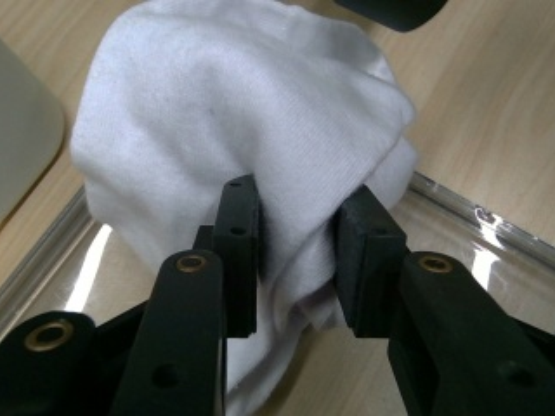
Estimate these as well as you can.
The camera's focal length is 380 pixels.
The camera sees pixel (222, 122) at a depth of 3.4 in.
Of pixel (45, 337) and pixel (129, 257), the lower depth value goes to pixel (45, 337).
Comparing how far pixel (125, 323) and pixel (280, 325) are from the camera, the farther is pixel (280, 325).
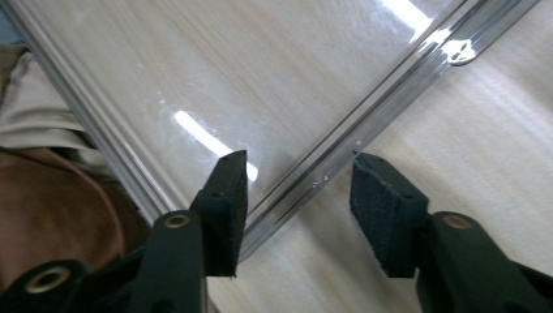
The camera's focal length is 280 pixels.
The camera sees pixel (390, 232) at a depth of 2.8 in.
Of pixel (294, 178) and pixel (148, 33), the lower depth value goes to pixel (294, 178).
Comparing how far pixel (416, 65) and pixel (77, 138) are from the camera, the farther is pixel (77, 138).
